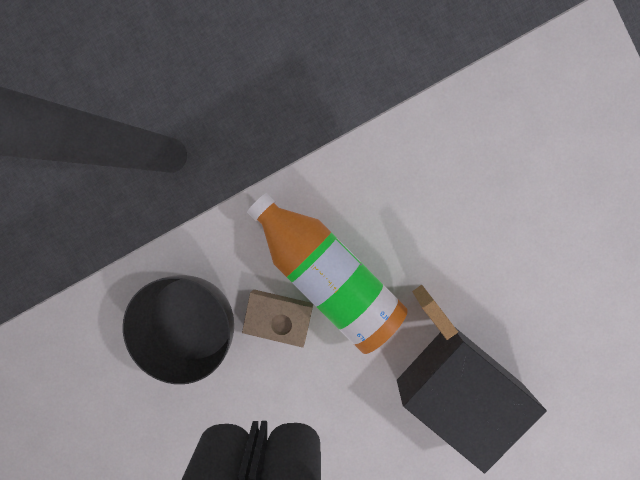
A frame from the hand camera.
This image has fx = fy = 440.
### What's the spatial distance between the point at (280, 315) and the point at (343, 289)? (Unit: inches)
4.2 in.

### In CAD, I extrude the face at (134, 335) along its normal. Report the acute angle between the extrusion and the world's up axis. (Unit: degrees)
83 deg.

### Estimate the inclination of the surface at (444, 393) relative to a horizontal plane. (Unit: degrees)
0 deg.

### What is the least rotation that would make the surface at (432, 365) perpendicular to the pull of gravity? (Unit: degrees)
89 deg.

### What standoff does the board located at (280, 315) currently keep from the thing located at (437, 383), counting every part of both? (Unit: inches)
4.6 in.

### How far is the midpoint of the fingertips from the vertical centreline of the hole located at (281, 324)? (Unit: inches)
4.3 in.

